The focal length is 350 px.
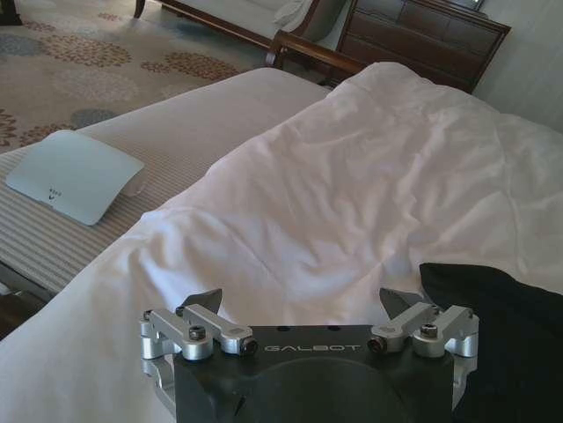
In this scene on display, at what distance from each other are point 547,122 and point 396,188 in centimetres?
307.1

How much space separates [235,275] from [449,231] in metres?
0.367

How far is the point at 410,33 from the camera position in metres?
2.546

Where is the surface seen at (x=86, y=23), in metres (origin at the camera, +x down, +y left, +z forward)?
(-1.440, 1.461, 2.580)

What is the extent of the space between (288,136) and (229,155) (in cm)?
13.8

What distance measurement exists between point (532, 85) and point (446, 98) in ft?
7.311

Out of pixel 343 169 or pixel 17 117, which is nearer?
pixel 343 169

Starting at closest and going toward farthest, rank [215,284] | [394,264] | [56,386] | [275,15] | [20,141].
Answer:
[56,386] → [215,284] → [394,264] → [20,141] → [275,15]

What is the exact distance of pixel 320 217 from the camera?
0.473 m

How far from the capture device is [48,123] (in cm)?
150.5

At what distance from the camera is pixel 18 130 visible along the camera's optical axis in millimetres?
1410

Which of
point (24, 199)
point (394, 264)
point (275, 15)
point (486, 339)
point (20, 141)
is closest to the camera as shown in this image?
point (486, 339)

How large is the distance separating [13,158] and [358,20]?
8.754ft

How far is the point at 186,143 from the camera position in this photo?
86.5 centimetres

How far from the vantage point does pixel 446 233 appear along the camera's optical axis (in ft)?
1.770

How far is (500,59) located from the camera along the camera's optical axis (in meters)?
2.784

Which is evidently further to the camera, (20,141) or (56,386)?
(20,141)

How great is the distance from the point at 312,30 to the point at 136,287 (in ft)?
9.420

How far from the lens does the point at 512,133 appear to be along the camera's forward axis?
109.0 centimetres

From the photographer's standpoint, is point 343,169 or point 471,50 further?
point 471,50

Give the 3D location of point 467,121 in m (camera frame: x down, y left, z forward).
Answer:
(-0.281, -0.550, 1.022)

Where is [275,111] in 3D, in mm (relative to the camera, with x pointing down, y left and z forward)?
(-351, 21, 1166)

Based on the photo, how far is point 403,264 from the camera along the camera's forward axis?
44.3 centimetres
